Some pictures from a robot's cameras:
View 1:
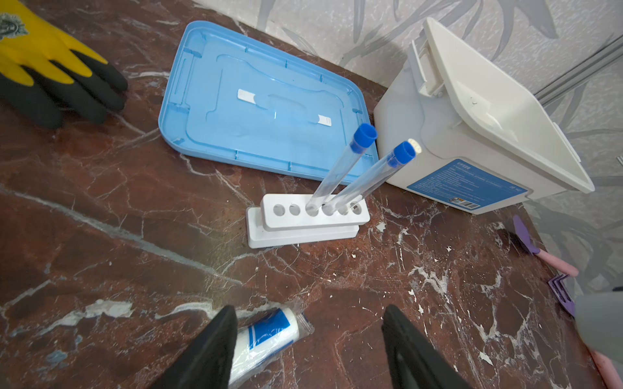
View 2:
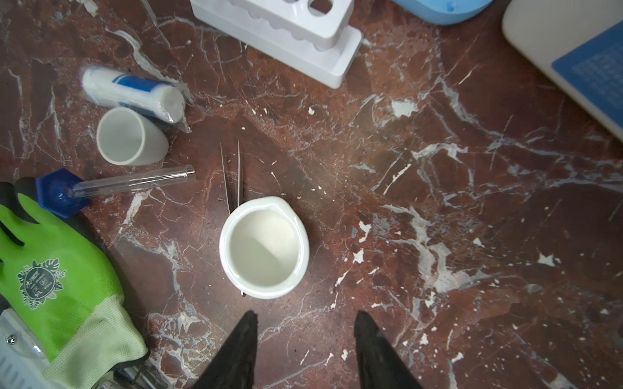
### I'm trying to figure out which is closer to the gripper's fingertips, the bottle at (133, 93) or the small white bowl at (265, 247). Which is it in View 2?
small white bowl

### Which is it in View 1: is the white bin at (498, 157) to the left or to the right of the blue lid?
right

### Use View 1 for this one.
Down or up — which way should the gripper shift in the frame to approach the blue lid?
up

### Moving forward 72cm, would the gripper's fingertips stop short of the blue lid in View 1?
No

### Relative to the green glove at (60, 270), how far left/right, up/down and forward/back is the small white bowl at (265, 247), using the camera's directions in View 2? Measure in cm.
right: 20.3, up: 2.6, back: 2.5

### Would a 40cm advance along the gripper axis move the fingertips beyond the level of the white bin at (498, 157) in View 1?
Yes

